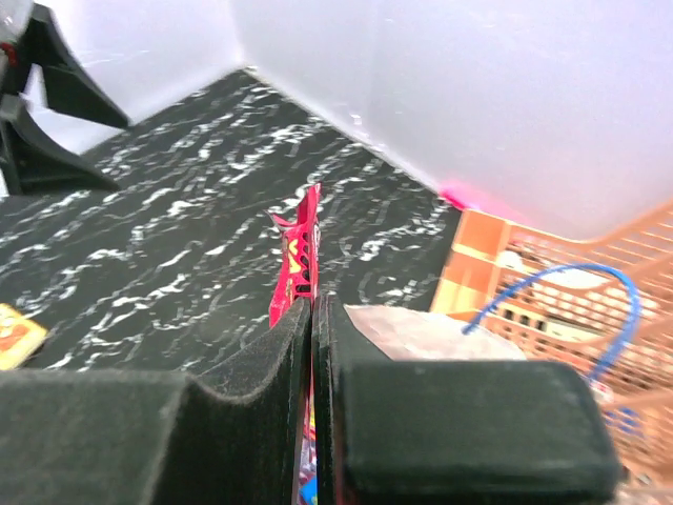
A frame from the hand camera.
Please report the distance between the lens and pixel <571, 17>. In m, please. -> 0.474 m
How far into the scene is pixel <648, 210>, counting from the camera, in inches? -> 21.2 in
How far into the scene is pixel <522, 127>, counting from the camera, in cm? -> 59.4 cm
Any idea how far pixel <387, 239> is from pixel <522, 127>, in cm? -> 26.2 cm
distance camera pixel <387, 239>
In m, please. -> 0.696 m
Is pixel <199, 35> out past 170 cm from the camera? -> No
